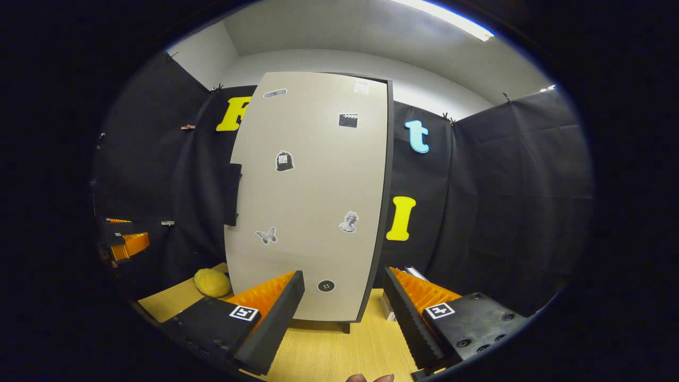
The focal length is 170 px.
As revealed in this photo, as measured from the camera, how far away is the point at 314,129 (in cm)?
35.4

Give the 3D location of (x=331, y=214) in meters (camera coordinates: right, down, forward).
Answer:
(-0.021, 0.046, 0.361)

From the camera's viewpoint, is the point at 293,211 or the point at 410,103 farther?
the point at 410,103

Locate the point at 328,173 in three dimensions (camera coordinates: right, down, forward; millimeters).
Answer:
(-27, -52, 360)

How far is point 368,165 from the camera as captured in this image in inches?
14.80

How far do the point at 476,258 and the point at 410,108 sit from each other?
1.247m

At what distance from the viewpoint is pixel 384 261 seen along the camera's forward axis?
101.6cm

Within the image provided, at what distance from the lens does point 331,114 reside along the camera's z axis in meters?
0.362

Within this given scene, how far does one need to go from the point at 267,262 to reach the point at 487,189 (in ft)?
3.781

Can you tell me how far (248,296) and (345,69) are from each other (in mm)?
1528

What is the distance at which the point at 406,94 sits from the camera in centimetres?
107.3

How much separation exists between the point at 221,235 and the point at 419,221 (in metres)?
1.206

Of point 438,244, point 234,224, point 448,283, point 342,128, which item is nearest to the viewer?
point 234,224

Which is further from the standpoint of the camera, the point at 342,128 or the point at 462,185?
the point at 462,185

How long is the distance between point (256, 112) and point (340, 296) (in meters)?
0.558

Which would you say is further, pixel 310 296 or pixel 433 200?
pixel 433 200

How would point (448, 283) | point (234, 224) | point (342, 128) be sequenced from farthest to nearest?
point (448, 283), point (342, 128), point (234, 224)

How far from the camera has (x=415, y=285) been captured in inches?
4.06

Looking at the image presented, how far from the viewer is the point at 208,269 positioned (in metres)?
0.503

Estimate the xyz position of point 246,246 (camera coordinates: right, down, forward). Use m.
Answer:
(-0.212, 0.132, 0.327)

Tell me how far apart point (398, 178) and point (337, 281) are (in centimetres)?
83.6

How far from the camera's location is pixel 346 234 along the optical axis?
36.7 centimetres

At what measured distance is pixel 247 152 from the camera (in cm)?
32.7
